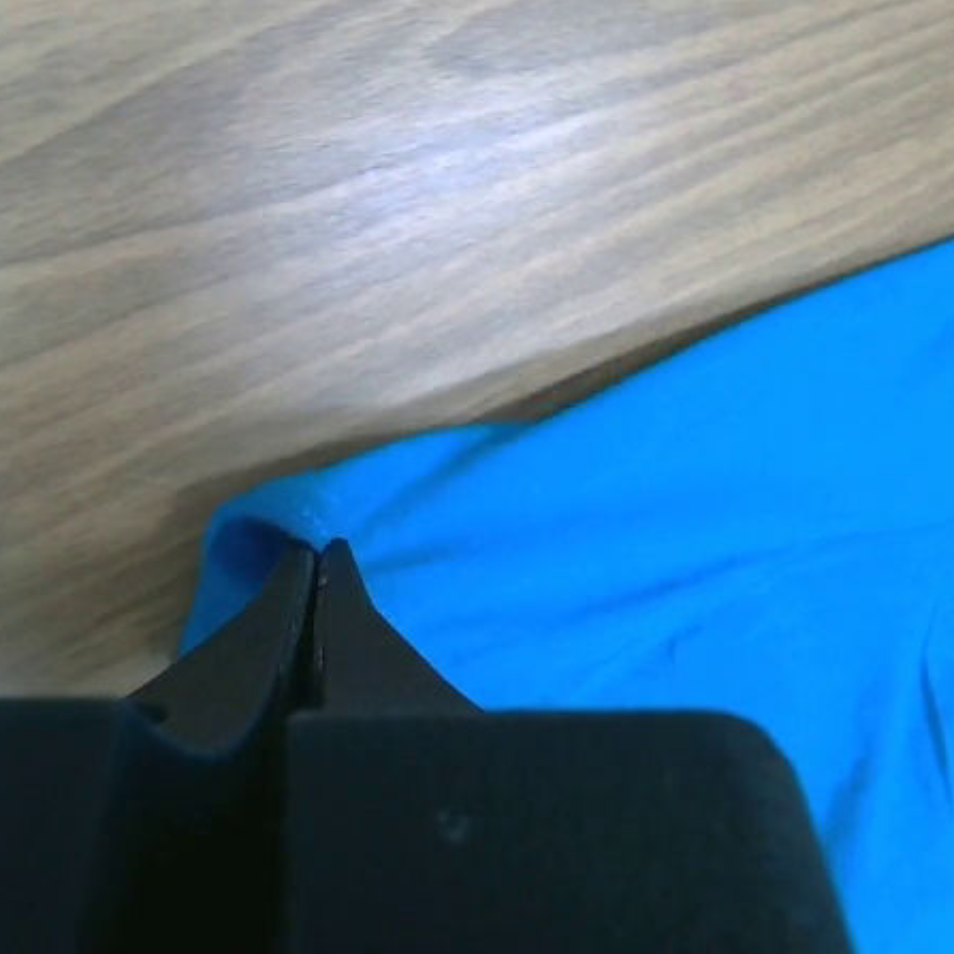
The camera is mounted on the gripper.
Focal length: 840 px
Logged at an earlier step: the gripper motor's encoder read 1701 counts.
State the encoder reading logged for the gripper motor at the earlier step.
1701 counts
Q: lateral offset of the blue cloth at x=690, y=528 from the end effector's fingertips. Tell me briefly.
Should be 8.5 cm right.
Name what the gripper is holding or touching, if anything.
a blue cloth
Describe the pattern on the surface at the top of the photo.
streaky wood grain
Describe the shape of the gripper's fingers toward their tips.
They taper to a narrow point where they meet.
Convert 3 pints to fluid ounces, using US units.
48 fluid ounces
